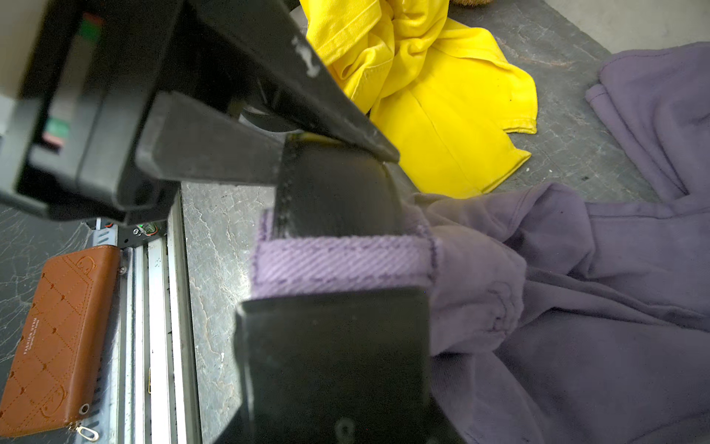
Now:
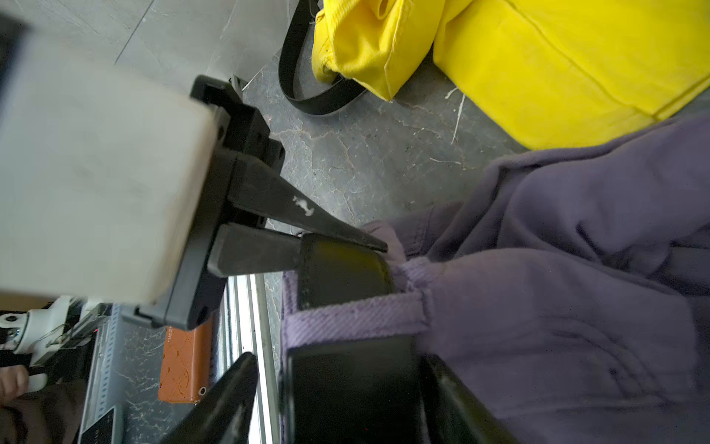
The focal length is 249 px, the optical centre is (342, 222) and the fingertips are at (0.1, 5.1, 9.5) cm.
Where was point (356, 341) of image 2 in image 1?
[353, 290]
